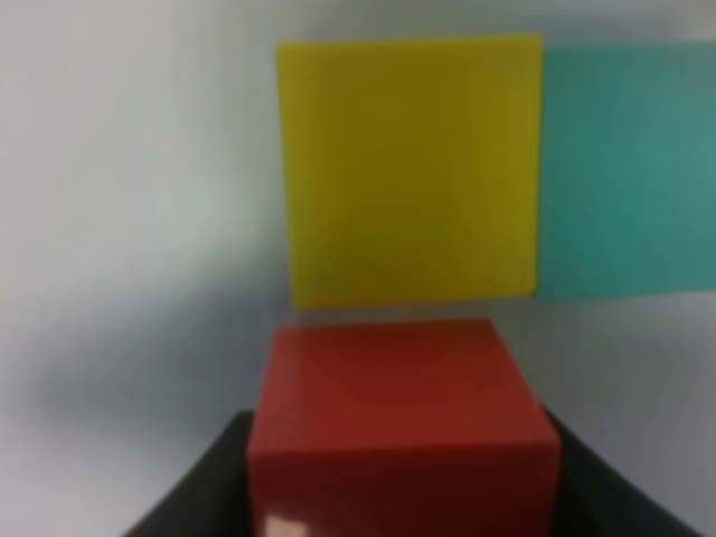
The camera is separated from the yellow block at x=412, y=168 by 12cm.
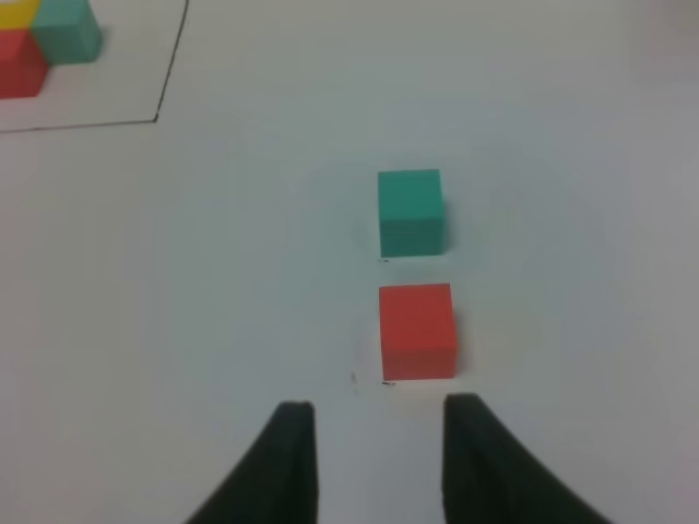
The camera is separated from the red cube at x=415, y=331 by 35cm.
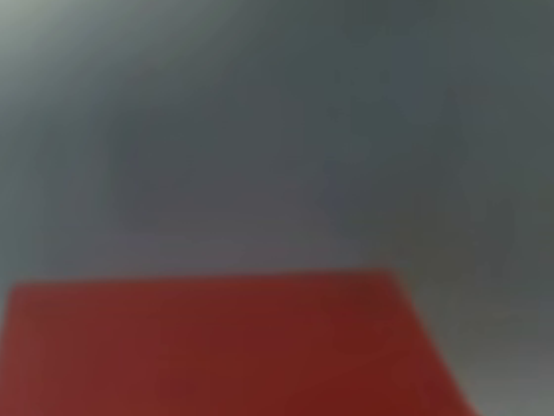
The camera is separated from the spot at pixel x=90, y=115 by 15cm.
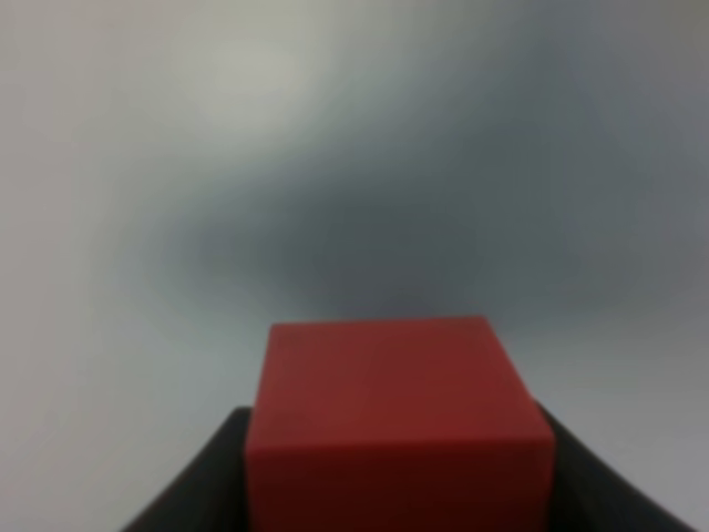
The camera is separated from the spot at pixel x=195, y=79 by 16cm.
